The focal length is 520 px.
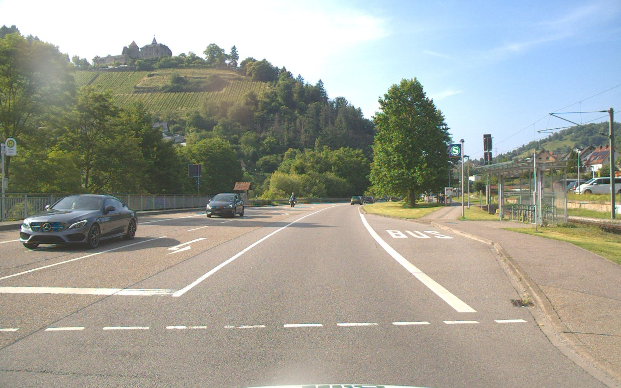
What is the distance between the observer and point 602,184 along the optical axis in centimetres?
5353

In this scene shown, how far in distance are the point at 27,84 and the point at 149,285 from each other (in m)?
23.9

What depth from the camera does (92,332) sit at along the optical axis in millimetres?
5786

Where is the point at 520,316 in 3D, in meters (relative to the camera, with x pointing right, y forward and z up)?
(2.67, 6.80, -1.56)

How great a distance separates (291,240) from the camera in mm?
18008

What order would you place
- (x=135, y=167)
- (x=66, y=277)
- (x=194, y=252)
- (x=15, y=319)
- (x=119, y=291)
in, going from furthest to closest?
1. (x=135, y=167)
2. (x=194, y=252)
3. (x=66, y=277)
4. (x=119, y=291)
5. (x=15, y=319)

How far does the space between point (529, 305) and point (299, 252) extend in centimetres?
766

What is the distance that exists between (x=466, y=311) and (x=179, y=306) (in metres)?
3.90

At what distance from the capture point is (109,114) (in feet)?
146

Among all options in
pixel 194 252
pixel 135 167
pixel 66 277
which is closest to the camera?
pixel 66 277

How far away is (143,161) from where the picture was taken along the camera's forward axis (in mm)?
51047

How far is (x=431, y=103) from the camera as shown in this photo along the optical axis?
64.2 metres

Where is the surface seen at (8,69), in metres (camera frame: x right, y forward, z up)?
(-18.38, 31.30, 6.92)

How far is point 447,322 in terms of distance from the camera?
642 centimetres

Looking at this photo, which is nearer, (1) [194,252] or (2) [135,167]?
(1) [194,252]

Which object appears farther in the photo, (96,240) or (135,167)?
(135,167)

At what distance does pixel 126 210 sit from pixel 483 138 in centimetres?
3524

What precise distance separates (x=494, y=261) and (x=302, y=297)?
635 cm

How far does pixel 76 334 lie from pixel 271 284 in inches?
152

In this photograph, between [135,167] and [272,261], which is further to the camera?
[135,167]

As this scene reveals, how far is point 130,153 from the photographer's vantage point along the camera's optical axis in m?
42.4

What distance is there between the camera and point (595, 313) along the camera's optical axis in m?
6.75

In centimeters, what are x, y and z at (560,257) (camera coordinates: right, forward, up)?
(564, 1205, -148)
